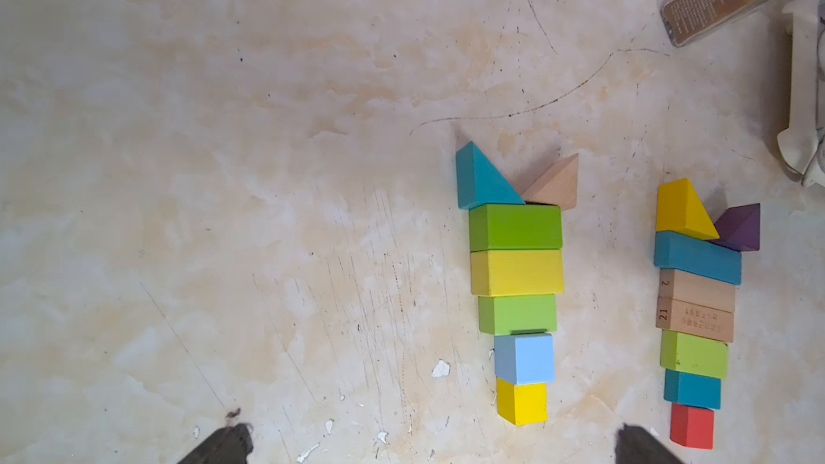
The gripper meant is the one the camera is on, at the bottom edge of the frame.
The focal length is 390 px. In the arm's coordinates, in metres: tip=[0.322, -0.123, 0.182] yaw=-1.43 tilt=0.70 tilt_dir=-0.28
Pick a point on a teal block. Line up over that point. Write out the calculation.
Teal block: at (695, 391)
Spot straight below the gripper: (338, 354)
Gap right in the picture ≈ 0.297 m
Gap up in the picture ≈ -0.042 m
Picture right, in the arm's axes = (cos(yaw), sin(yaw)) = (cos(-1.43), sin(-1.43)) = (0.140, -0.990)
Picture up, in the arm's axes = (-sin(yaw), cos(yaw)) = (0.990, 0.140)
Move = gap right × picture right + gap up × picture up = 0.297 × (0.140, -0.990) + (-0.042) × (0.990, 0.140) = (0.000, -0.300) m
Goal = tip + move = (0.322, -0.123) + (0.000, -0.300) = (0.322, -0.423) m
Distance to move = √(0.000² + (-0.300)²) = 0.300 m
Lined up before the move (within 0.02 m)? 0.300 ≥ 0.02, so no
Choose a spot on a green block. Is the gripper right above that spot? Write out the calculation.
Green block: at (504, 225)
Spot straight below the gripper: (338, 354)
Gap right in the picture ≈ 0.107 m
Gap up in the picture ≈ 0.080 m
Picture right, in the arm's axes = (cos(yaw), sin(yaw)) = (cos(-1.43), sin(-1.43)) = (0.140, -0.990)
Picture up, in the arm's axes = (-sin(yaw), cos(yaw)) = (0.990, 0.140)
Move = gap right × picture right + gap up × picture up = 0.107 × (0.140, -0.990) + 0.080 × (0.990, 0.140) = (0.094, -0.095) m
Goal = tip + move = (0.322, -0.123) + (0.094, -0.095) = (0.416, -0.218) m
Distance to move = √(0.094² + (-0.095)²) = 0.134 m
Lined up (within 0.02 m)? 0.134 ≥ 0.02, so no
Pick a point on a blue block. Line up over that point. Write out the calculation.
Blue block: at (687, 254)
Spot straight below the gripper: (338, 354)
Gap right in the picture ≈ 0.297 m
Gap up in the picture ≈ 0.066 m
Picture right, in the arm's axes = (cos(yaw), sin(yaw)) = (cos(-1.43), sin(-1.43)) = (0.140, -0.990)
Picture up, in the arm's axes = (-sin(yaw), cos(yaw)) = (0.990, 0.140)
Move = gap right × picture right + gap up × picture up = 0.297 × (0.140, -0.990) + 0.066 × (0.990, 0.140) = (0.107, -0.285) m
Goal = tip + move = (0.322, -0.123) + (0.107, -0.285) = (0.429, -0.408) m
Distance to move = √(0.107² + (-0.285)²) = 0.304 m
Lined up before the move (within 0.02 m)? 0.304 ≥ 0.02, so no
